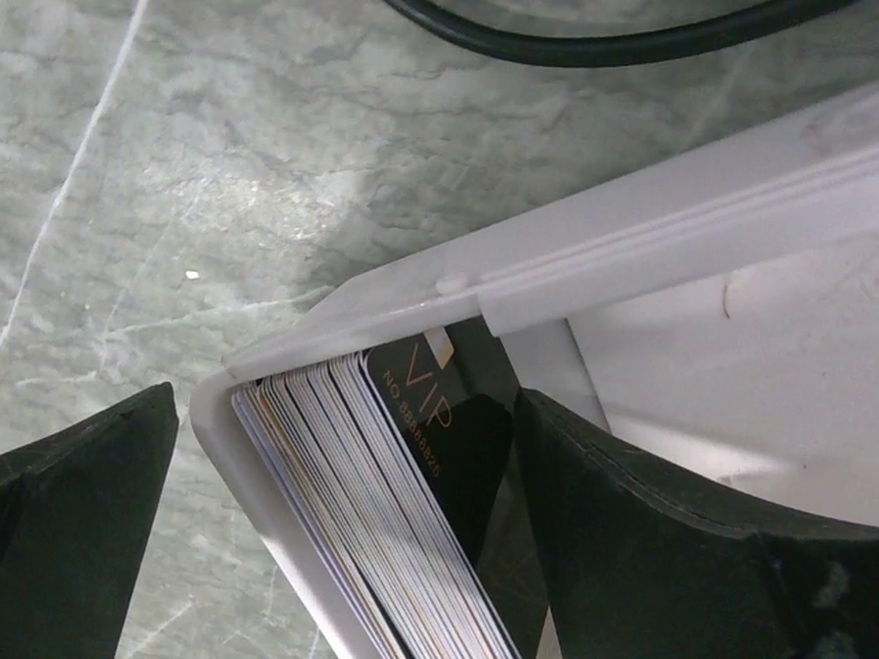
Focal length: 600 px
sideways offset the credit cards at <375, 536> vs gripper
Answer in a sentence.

The left-right offset of the credit cards at <375, 536> with respect to the end effector is 0.3 inches right.

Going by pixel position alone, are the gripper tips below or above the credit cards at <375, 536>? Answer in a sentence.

The gripper tips appear above the credit cards at <375, 536> in the photo.

